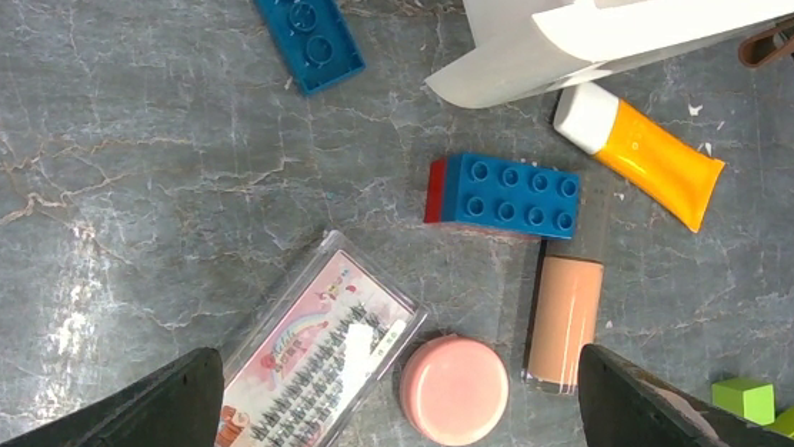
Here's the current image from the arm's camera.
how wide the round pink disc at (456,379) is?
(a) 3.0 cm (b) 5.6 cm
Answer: b
